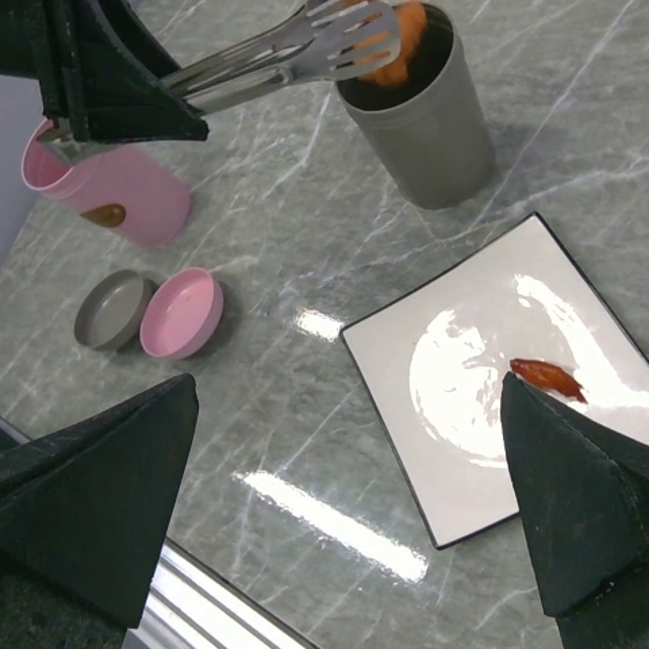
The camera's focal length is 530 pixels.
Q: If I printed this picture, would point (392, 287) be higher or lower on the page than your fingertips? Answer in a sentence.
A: In the picture, point (392, 287) appears higher than the fingertips.
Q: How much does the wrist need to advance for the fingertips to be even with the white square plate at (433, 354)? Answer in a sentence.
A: The approach depth from the fingertips to the white square plate at (433, 354) is about 8.0 inches.
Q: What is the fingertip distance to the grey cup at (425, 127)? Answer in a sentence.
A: The grey cup at (425, 127) is located 13.1 inches from the end effector's fingertips.
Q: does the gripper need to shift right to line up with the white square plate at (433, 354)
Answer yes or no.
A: yes
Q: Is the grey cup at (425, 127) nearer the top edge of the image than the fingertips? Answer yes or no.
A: Yes.
